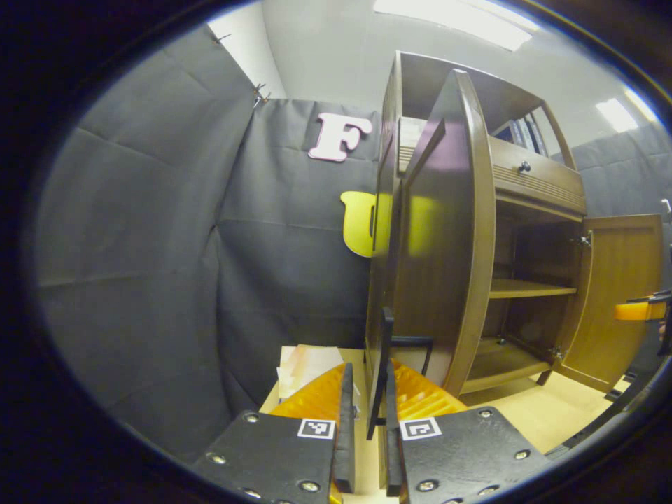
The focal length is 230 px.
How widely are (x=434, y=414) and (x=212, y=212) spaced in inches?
32.84

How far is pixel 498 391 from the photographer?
1.392ft

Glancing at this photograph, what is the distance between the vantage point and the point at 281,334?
831mm

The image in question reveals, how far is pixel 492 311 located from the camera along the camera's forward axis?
0.700 metres

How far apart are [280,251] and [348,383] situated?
784 millimetres

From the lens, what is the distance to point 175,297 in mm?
530

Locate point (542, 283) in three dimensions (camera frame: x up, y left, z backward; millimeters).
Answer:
(-119, -682, -500)

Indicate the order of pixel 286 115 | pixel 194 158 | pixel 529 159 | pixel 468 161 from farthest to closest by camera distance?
pixel 286 115
pixel 194 158
pixel 529 159
pixel 468 161

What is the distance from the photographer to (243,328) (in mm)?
794

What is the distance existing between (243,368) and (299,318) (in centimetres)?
37.1

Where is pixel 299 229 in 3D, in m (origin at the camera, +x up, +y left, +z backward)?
(0.102, 0.144, -0.875)

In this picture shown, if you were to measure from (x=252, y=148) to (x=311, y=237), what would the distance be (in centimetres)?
53.6

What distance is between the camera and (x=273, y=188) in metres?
0.867

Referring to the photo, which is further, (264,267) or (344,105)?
(344,105)

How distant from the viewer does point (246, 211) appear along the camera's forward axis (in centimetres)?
82.1

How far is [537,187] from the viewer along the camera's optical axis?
342mm

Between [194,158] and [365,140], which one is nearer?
[194,158]

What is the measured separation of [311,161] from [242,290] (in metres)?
0.677

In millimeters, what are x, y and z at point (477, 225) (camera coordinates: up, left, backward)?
(19, -82, -112)

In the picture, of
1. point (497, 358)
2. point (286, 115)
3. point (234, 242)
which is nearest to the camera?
point (497, 358)

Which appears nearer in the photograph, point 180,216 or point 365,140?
point 180,216

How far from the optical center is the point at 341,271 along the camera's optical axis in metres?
0.876

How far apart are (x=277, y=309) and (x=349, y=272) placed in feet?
1.091
